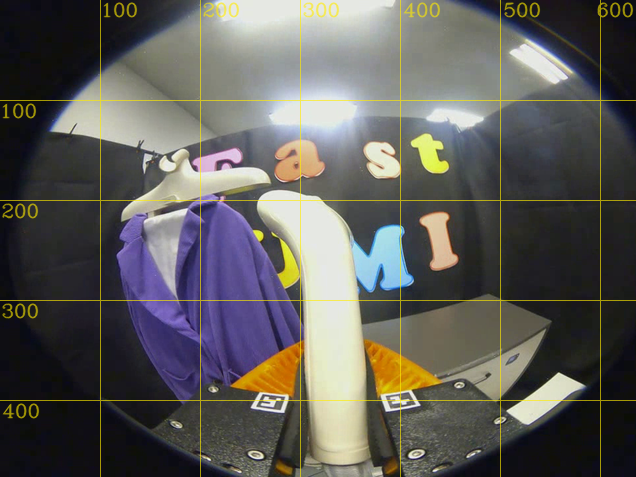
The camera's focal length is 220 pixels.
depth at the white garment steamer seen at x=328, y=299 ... 4.5 in
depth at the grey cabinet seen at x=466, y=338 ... 14.4 in
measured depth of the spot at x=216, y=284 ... 12.6 in
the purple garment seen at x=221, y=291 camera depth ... 12.7 in
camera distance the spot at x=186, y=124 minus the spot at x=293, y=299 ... 47.4 in
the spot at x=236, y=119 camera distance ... 108.0 in
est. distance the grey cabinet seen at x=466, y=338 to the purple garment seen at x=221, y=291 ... 20.9 in
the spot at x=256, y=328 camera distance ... 12.6 in
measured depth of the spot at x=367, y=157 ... 37.5 in
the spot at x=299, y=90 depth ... 89.1 in
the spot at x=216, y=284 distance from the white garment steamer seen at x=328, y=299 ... 10.7 in
